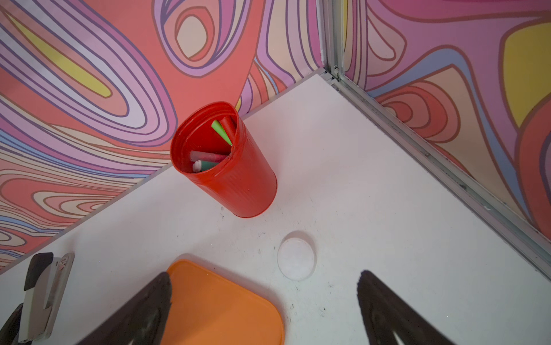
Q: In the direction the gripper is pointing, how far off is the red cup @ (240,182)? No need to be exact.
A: 0.16m
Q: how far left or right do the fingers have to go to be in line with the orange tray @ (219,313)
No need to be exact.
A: 0.07m left
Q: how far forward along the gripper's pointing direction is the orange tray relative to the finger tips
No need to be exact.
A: 0.11m
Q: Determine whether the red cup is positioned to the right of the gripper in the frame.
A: no
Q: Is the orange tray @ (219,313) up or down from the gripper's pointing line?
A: down
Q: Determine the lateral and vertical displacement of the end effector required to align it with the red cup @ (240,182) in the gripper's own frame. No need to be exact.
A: 0.04m left, 0.04m down
